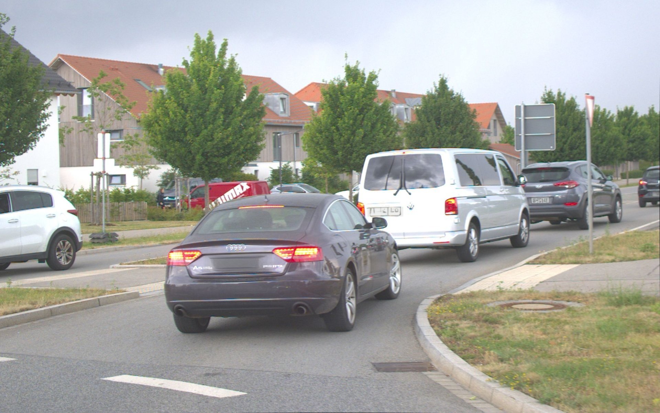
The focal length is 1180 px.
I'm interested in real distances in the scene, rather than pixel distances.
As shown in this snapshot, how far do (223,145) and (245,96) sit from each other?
1.94 metres

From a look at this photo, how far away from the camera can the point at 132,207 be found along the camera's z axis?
179 feet

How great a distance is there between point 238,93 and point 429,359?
31732 millimetres

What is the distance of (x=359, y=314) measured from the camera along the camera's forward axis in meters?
12.0

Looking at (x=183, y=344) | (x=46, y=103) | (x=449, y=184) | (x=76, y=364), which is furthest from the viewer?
(x=46, y=103)

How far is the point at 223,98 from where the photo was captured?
40.3m

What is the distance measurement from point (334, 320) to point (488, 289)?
14.0 feet

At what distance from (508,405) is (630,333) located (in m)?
2.99

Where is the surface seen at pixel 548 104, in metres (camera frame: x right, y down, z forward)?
(13.51, -5.98, 72.28)

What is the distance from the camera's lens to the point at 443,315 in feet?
40.1

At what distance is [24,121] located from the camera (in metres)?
30.4

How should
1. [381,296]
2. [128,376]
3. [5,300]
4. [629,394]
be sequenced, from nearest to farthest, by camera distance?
[629,394], [128,376], [381,296], [5,300]

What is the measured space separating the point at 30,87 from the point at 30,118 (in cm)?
81

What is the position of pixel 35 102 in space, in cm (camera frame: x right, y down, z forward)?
(-779, -263, 3136)

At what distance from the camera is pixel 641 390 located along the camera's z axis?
7.84 meters

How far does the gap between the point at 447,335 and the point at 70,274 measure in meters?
11.0

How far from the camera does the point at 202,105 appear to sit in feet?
133

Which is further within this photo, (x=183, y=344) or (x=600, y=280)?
(x=600, y=280)

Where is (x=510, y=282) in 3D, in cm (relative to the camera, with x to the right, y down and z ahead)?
(249, 108, 1601)

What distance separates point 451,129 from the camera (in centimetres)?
6248

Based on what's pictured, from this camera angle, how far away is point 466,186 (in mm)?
19562

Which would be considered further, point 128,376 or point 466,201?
point 466,201

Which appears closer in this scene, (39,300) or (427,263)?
(39,300)
